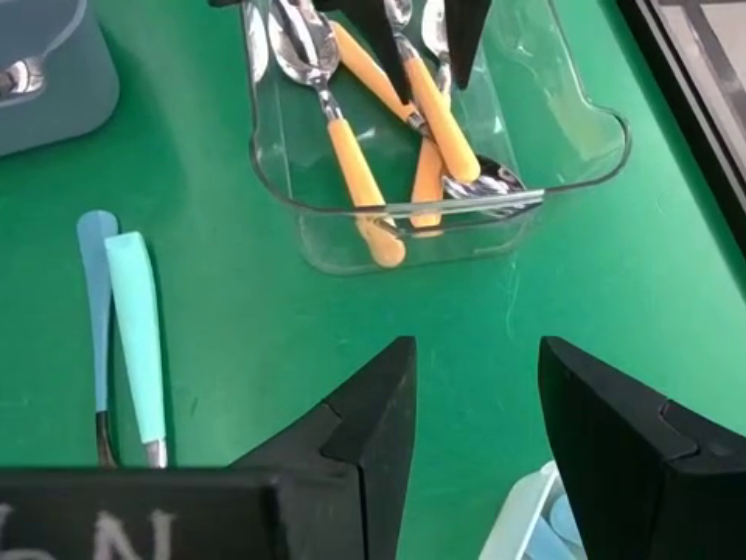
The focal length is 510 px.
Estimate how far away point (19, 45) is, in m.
0.301
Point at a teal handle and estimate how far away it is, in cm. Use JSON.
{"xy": [131, 274], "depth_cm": 26.2}
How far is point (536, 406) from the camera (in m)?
0.292
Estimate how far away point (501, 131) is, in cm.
35.1
